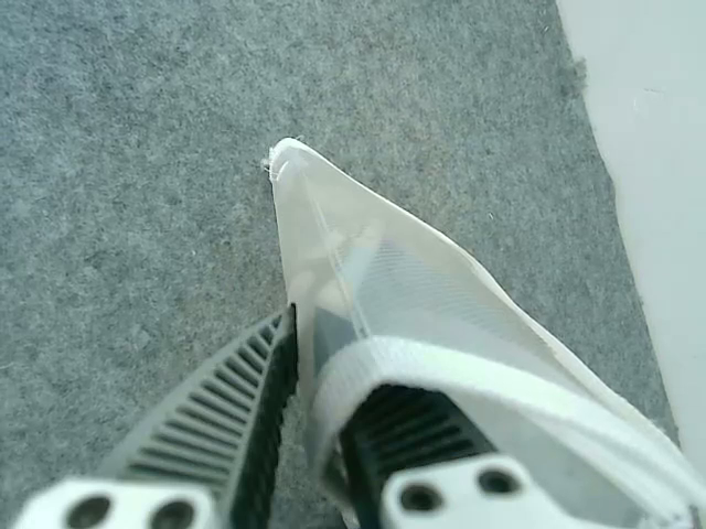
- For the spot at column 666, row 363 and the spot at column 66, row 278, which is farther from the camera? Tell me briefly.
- The spot at column 666, row 363, by depth.
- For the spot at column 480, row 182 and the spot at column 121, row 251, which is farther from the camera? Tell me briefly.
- The spot at column 480, row 182, by depth.
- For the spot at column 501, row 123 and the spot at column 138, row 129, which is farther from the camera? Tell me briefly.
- The spot at column 501, row 123, by depth.
